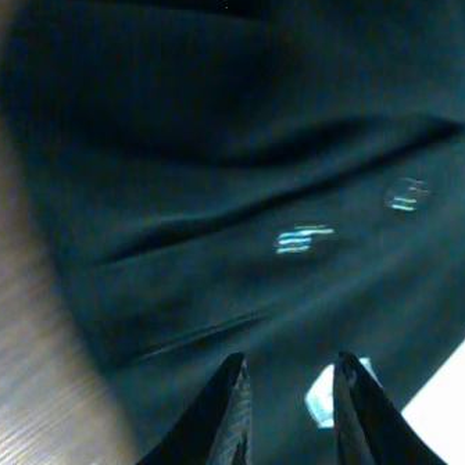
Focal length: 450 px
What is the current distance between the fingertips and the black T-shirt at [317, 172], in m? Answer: 0.114 metres
